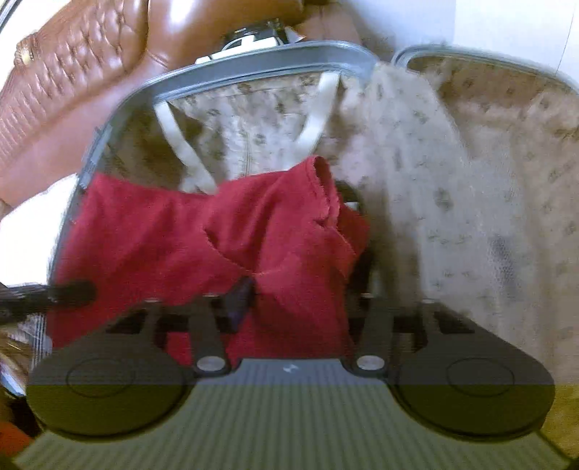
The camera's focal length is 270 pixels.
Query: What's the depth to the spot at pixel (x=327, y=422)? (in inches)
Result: roughly 1.7in
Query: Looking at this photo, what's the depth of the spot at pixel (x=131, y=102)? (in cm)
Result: roughly 29.5cm
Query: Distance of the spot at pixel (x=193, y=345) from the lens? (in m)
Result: roughly 0.065m
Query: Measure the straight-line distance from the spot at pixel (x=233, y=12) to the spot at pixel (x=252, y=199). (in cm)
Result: roughly 60.8cm
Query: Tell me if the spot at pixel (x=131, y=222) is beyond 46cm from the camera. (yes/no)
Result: no
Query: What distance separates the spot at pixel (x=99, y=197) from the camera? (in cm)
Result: roughly 19.2cm
